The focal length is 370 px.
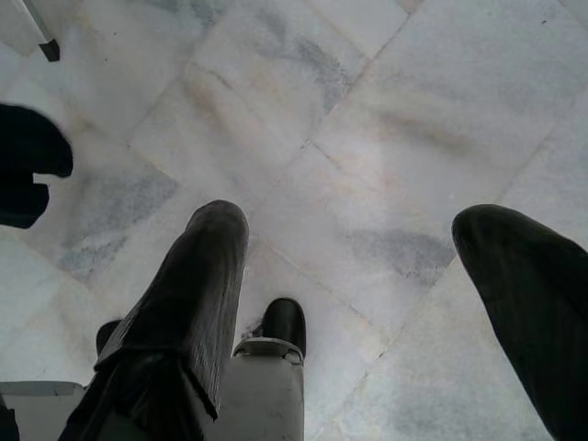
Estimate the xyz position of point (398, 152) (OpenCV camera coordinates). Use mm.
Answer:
(182, -110, 642)

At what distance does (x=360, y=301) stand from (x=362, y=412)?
0.580ft

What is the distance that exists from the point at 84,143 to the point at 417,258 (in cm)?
63.1

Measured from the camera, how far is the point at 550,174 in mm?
634

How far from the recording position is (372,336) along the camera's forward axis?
0.610 m

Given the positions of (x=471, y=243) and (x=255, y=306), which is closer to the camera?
(x=471, y=243)

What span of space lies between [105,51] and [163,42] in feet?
0.375

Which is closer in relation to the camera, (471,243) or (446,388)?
(471,243)

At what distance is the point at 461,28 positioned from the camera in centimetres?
66.3

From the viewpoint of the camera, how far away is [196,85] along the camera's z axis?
67.6cm

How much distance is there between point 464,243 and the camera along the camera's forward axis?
3.78 inches

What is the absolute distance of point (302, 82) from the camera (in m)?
0.663

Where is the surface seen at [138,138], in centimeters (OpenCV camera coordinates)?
(-28.4, -14.0, 67.2)

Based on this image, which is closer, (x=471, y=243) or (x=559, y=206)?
(x=471, y=243)

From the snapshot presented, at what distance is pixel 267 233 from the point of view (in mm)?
636

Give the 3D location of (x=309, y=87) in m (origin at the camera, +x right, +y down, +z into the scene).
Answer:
(0.027, -0.228, 0.661)

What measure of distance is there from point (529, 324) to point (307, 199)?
568mm

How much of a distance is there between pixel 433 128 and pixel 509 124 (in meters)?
0.134

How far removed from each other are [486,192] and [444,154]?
0.096 m

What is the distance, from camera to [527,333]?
0.244ft

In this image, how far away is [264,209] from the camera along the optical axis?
64.1 cm
